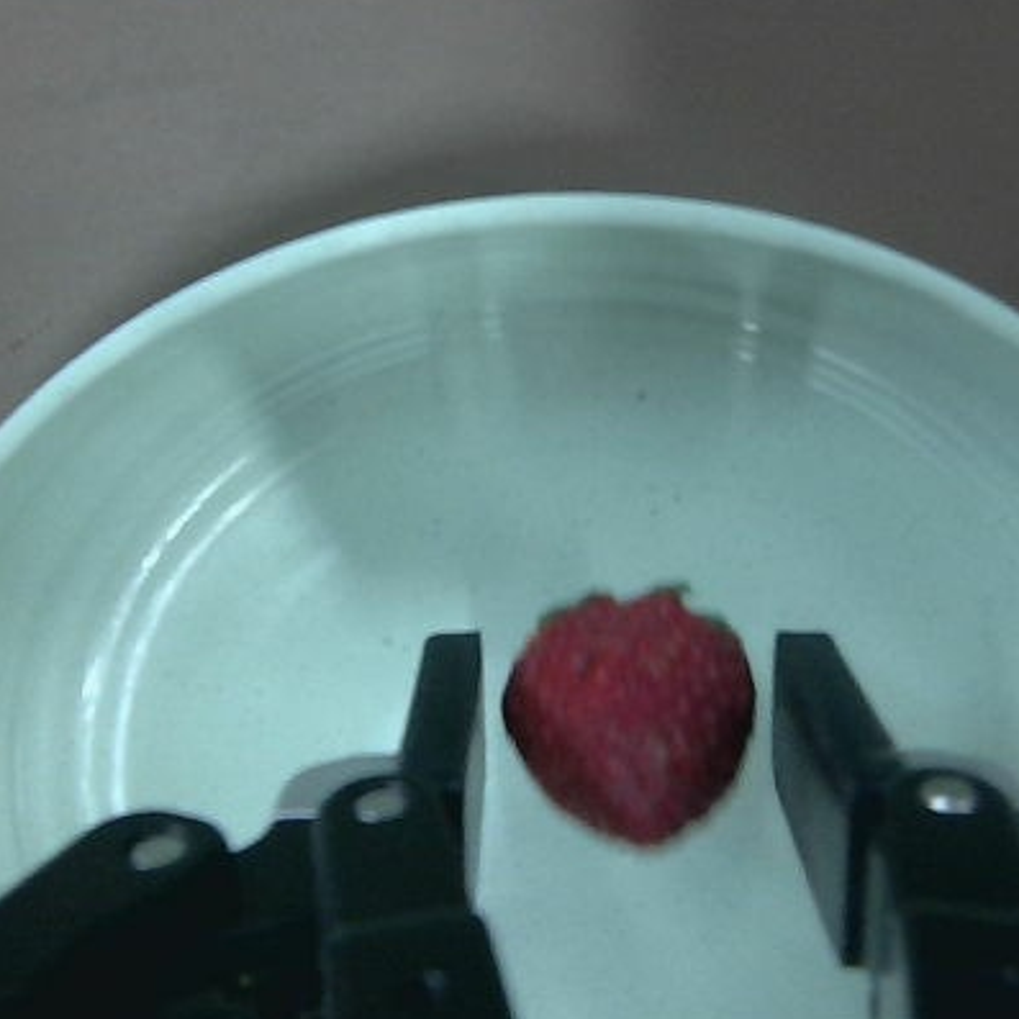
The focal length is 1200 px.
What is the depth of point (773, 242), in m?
0.137
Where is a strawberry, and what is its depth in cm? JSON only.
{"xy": [630, 712], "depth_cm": 14.3}
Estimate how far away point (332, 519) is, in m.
0.166
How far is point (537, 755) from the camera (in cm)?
14.7
